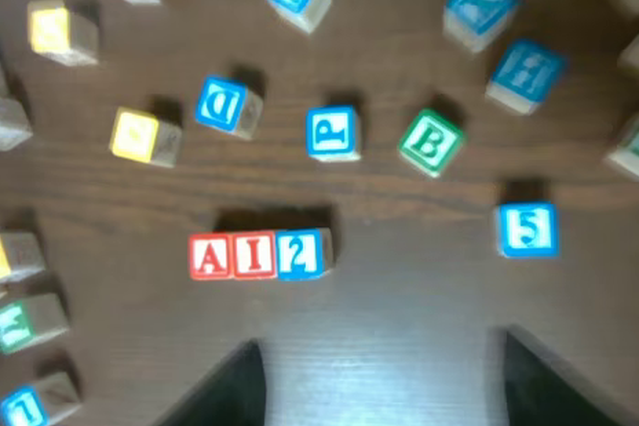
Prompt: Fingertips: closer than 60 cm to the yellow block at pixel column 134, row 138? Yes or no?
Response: yes

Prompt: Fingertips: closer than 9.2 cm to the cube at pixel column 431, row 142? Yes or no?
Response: no

